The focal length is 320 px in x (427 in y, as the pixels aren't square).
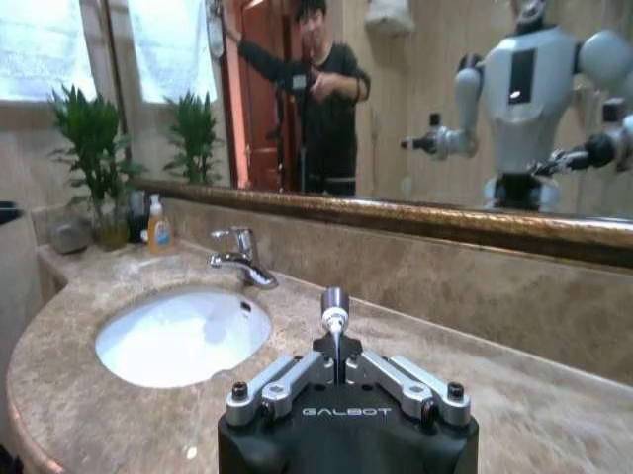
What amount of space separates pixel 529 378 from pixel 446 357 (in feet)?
0.393

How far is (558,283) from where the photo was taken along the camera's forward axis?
1.605 feet

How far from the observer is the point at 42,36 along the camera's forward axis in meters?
1.295

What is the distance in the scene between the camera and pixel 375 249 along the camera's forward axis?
704 mm

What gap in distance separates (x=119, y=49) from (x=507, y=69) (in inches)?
66.10

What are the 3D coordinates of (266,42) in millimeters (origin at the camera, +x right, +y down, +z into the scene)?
(-440, -1271, 2686)

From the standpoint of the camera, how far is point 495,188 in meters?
1.333

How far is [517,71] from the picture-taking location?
1161mm

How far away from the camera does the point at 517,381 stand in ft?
1.570

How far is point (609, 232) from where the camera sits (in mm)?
443

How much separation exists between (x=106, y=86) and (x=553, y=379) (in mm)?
1801

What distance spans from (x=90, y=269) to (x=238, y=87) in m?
2.111

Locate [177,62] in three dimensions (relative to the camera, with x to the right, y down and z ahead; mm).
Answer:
(-749, -724, 1693)

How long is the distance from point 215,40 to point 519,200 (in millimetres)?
1677

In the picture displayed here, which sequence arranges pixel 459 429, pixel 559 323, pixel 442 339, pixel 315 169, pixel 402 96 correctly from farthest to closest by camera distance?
pixel 402 96
pixel 315 169
pixel 442 339
pixel 559 323
pixel 459 429

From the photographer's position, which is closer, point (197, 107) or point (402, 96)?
point (197, 107)

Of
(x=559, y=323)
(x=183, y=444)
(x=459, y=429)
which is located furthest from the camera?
(x=559, y=323)

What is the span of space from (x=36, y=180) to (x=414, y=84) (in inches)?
114.20

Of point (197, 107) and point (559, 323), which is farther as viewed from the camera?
point (197, 107)

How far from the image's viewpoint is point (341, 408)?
4.94 inches

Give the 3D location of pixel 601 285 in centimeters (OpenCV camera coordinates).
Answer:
(40.4, 4.4, 45.5)

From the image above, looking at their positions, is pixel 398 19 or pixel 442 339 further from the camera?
pixel 398 19

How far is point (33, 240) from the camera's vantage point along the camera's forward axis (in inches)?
54.06
